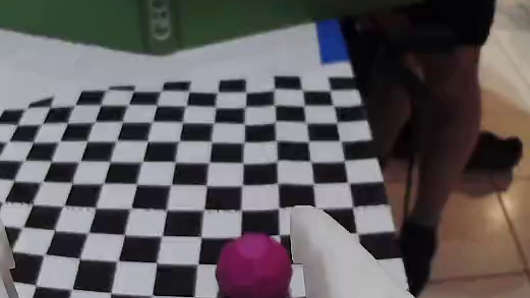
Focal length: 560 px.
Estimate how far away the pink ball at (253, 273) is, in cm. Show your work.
Actual span ≈ 3.2 cm
Endpoints: (216, 273), (291, 273)
Span in pixels = 291 - 216 = 75 px
Distance = focal length · actual span / span in pixels = 560 · 3.2 / 75 = 23.9 cm
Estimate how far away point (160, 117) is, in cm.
37.1
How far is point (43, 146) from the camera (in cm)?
34.5
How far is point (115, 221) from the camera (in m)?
0.291
